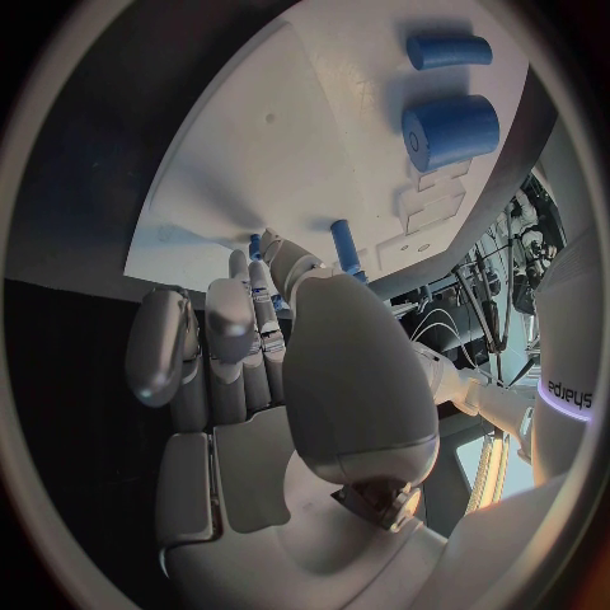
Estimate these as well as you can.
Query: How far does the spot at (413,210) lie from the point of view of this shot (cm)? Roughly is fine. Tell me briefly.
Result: The camera is 13 centimeters from the spot at (413,210).
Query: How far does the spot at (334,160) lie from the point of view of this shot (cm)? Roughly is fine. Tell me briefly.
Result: The camera is 10 centimeters from the spot at (334,160).
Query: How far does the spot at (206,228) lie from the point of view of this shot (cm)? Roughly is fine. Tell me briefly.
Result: The camera is 12 centimeters from the spot at (206,228).
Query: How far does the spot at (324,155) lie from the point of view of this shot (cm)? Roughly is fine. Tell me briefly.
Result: The camera is 9 centimeters from the spot at (324,155).
